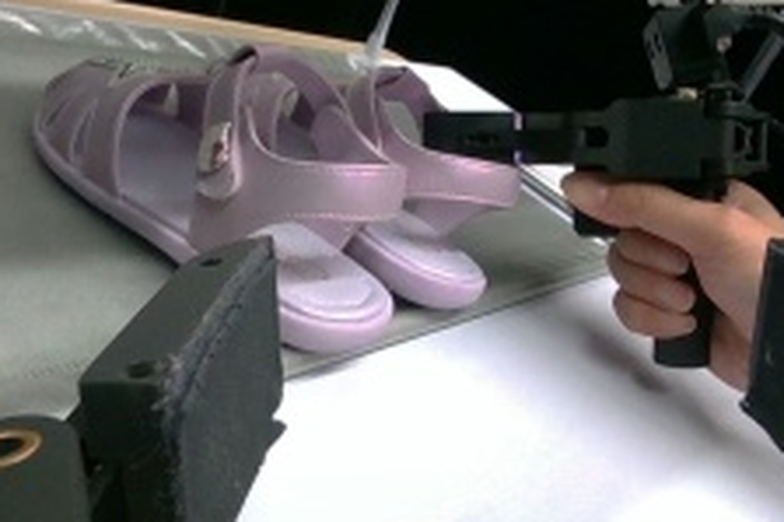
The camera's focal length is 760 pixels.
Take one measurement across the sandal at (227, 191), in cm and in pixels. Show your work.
Physical span ~ 8.4 cm
Endpoints: (177, 261), (314, 70)
Span in pixels = sqrt((314 - 177)**2 + (261 - 70)**2) = 235 px
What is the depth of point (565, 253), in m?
0.43
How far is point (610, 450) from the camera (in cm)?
28.9
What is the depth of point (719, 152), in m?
0.29
